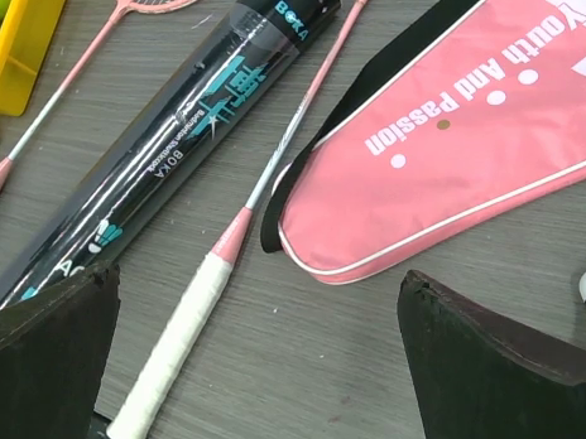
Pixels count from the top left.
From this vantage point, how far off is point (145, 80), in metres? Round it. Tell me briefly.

0.49 metres, roughly.

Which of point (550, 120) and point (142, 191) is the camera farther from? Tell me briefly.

The more distant is point (142, 191).

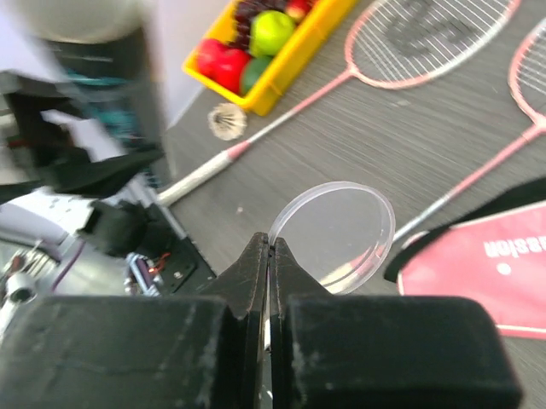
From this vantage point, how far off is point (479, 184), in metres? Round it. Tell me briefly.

0.38 metres, roughly.

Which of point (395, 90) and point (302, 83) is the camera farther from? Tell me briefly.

The more distant is point (302, 83).

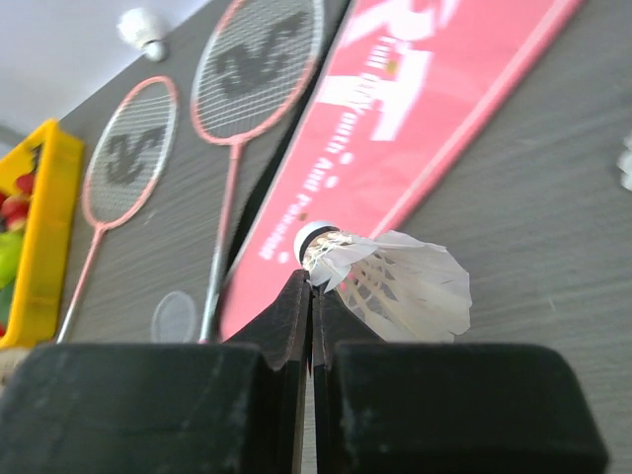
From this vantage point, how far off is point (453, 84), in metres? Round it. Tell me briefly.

0.30 metres, roughly.

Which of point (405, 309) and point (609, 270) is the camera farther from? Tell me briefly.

The more distant is point (609, 270).

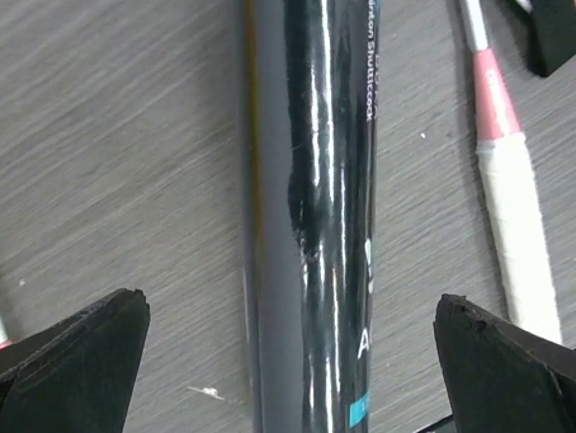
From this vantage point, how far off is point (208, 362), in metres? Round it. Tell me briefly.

0.30 metres, roughly.

